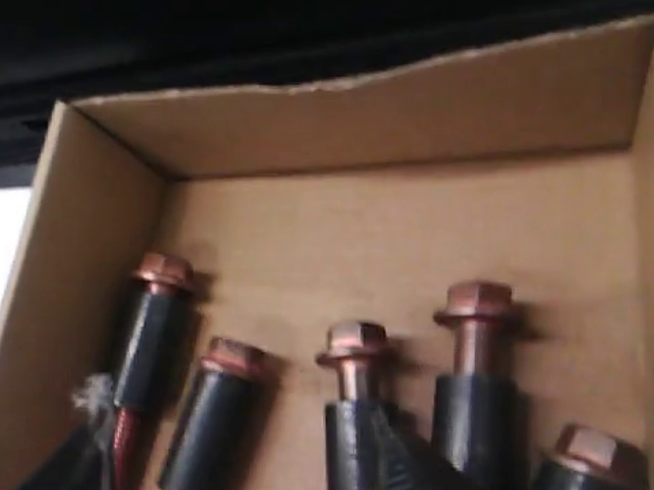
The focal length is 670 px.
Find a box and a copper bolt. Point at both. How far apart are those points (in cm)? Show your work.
Box: at (338, 199), depth ≈ 19.7 cm
Copper bolt: at (482, 314), depth ≈ 15.5 cm
Offset in the image plane ≈ 4.3 cm
Depth offset = 19.7 − 15.5 = 4.2 cm
Straight-line distance = √(offset in the image plane² + depth offset²) = √(4.3² + 4.2²) = 6.0 cm
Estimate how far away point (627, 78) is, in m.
0.144
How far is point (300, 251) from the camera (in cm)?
19.6
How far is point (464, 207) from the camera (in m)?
0.181
